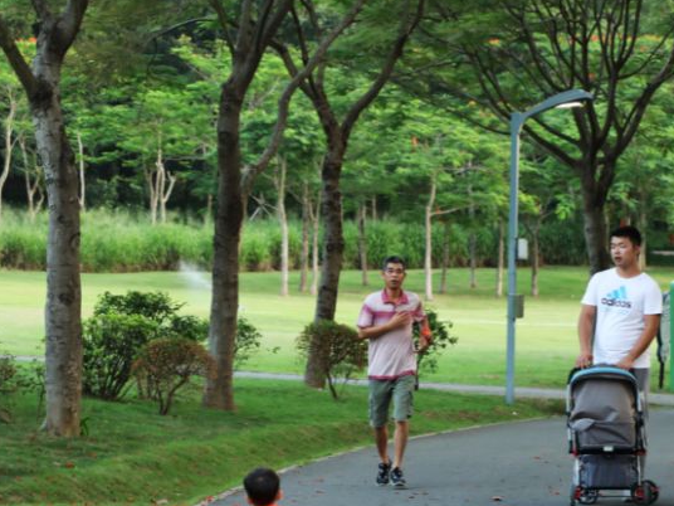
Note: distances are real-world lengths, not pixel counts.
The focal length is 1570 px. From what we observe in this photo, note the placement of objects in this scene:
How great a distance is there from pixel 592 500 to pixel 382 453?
2438 mm

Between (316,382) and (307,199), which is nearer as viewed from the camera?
(316,382)

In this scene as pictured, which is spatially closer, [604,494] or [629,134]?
[604,494]

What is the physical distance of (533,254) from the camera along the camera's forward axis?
61.2 meters

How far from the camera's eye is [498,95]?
28.4m

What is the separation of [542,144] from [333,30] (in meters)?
6.53

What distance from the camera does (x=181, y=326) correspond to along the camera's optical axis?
21.5 meters

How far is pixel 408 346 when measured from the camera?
13.3 meters

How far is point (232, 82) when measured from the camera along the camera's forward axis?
61.2 ft

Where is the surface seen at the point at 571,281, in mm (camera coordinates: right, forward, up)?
(10559, 70476, -1277)

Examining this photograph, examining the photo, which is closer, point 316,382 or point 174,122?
point 316,382

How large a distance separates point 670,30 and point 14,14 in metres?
11.3

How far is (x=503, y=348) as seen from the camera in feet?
131

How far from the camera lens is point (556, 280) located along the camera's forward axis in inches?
2793

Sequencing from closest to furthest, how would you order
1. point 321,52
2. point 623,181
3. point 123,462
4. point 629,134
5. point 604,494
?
point 604,494 < point 123,462 < point 321,52 < point 629,134 < point 623,181

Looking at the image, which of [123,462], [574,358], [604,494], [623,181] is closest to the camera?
[604,494]

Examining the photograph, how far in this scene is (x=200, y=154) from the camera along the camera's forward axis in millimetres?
65944

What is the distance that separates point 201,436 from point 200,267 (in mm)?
45864

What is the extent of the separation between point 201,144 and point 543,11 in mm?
35057

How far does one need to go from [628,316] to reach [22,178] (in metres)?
65.6

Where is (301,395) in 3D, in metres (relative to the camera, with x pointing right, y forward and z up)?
(-0.51, 22.41, -2.02)

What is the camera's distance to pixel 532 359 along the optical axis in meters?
37.0

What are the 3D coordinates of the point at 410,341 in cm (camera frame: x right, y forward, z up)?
(62, 1324, -75)
